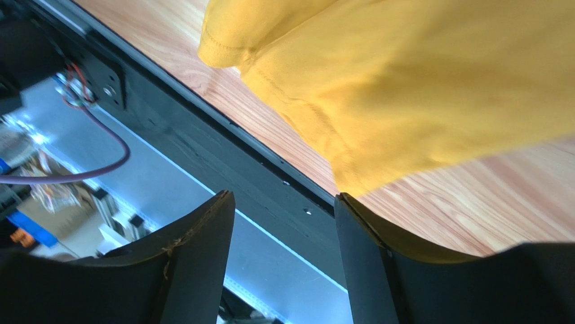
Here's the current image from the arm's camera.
Question: Range to the yellow cloth at pixel (418, 81), in mm? No need to be exact. Write numbers in words.
Answer: One hundred fifty-six millimetres

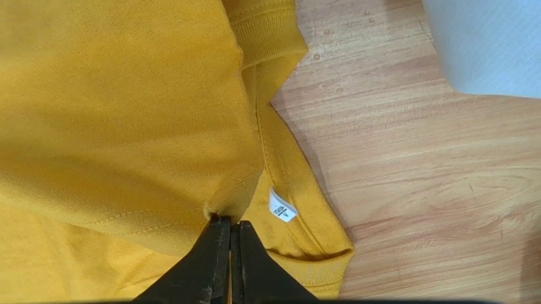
Question: Range to the neck label at pixel (281, 206), in mm? No need to be exact. Write numbers in words.
Answer: Two hundred forty-four millimetres

